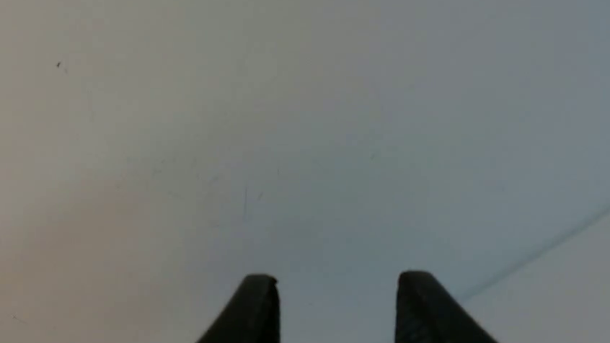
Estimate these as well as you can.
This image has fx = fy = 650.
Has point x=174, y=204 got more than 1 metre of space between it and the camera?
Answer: No
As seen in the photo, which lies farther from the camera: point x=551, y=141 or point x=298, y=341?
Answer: point x=298, y=341
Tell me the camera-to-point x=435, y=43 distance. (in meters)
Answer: 0.530
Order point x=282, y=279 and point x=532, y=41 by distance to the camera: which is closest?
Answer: point x=532, y=41
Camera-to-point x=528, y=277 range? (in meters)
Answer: 0.585
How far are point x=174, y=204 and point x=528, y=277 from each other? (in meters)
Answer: 0.324
